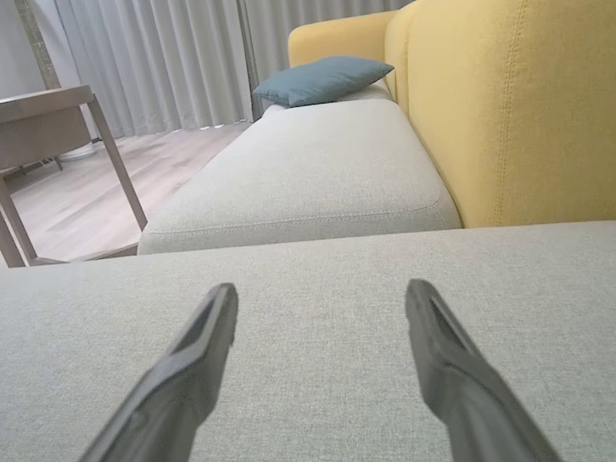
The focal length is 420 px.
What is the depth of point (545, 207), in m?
0.565
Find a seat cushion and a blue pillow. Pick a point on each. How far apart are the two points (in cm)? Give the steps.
Seat cushion: at (324, 175), depth ≈ 75.6 cm
Blue pillow: at (312, 84), depth ≈ 166.3 cm
Offset in the image plane ≈ 55.1 cm
Depth offset = 166.3 - 75.6 = 90.7 cm
Distance = sqrt(offset in the image plane^2 + depth offset^2) = sqrt(55.1^2 + 90.7^2) = 106.1 cm
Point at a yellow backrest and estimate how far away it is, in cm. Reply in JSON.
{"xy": [573, 73], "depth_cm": 48.4}
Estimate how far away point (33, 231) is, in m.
1.894
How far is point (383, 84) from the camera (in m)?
2.050
